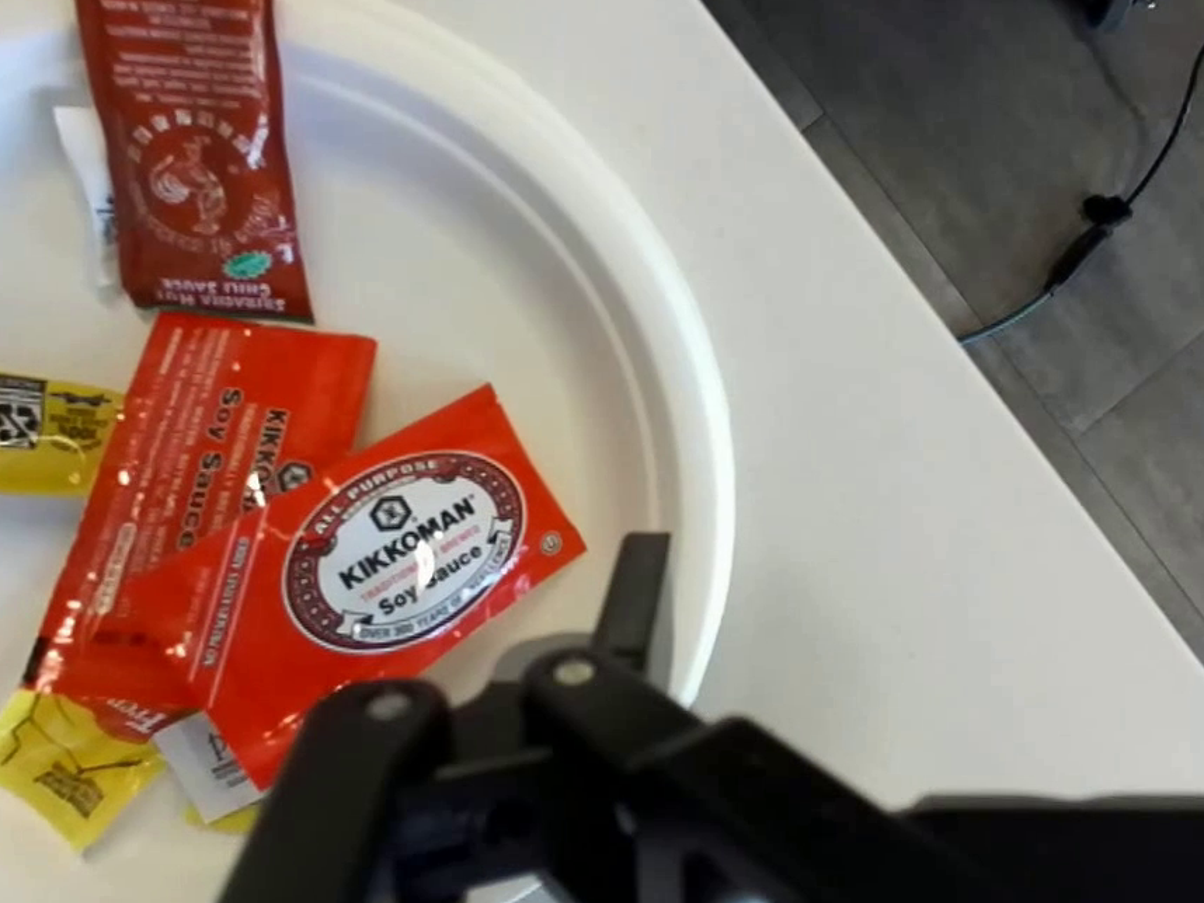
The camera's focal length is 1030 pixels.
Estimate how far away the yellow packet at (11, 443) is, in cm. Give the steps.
Real span ≈ 2.4 cm
Edges: (1, 493), (25, 377)
Span in pixels = √((25 - 1)² + (493 - 377)²) = 118 px
Distance = focal length × real span / span in pixels = 1030 × 2.4 / 118 = 20.9 cm
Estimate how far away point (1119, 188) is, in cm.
112.4
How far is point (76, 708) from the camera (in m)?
0.230
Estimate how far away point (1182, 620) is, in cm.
121.4
